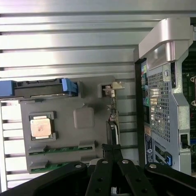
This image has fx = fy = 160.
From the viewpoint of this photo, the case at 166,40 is 21.5 cm away.
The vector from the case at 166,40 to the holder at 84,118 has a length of 15.7 cm.
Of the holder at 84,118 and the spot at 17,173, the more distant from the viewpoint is the spot at 17,173.
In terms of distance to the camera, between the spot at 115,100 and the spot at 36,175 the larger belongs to the spot at 36,175.
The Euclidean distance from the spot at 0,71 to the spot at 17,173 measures 23.9 cm.
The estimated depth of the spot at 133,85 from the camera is 38.0 cm.
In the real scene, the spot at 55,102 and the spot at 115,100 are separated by 14.7 cm, point to point.
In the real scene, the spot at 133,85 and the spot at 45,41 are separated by 22.9 cm, point to point.
